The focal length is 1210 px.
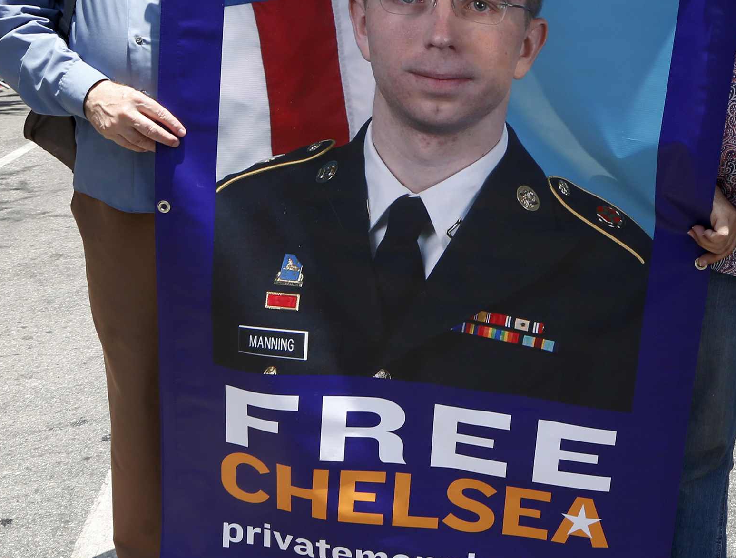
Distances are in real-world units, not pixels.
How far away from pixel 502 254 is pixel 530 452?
42cm

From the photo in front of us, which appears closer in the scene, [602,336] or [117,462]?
[602,336]

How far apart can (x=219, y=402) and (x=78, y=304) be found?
3.67 m

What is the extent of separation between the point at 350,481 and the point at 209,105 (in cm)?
85

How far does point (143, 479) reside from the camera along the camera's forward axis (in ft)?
9.59

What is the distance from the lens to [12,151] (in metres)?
11.2

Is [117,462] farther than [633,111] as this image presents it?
Yes

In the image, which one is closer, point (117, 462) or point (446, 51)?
point (446, 51)

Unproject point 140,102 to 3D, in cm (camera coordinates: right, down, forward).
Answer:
(-47, -37, 252)

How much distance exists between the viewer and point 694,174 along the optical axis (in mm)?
2375

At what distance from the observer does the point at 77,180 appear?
110 inches

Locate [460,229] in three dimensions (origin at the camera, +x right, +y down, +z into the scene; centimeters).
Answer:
(19, -10, 248)

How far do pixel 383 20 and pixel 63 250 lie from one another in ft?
17.3

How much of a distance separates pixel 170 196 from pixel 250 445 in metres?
0.56

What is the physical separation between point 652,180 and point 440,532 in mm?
872

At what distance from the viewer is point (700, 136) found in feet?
7.71

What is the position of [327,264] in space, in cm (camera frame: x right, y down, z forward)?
(-8, -3, 256)

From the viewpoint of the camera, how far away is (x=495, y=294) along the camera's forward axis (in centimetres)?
249

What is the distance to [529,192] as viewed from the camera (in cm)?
245

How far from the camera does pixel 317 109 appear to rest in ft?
8.22

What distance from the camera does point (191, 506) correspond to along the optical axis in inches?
109
